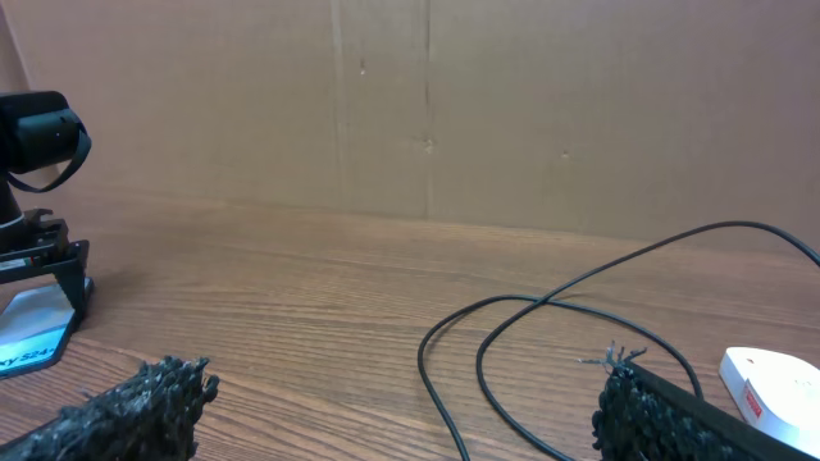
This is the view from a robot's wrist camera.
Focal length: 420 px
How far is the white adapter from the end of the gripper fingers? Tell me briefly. Close to 0.347 m.
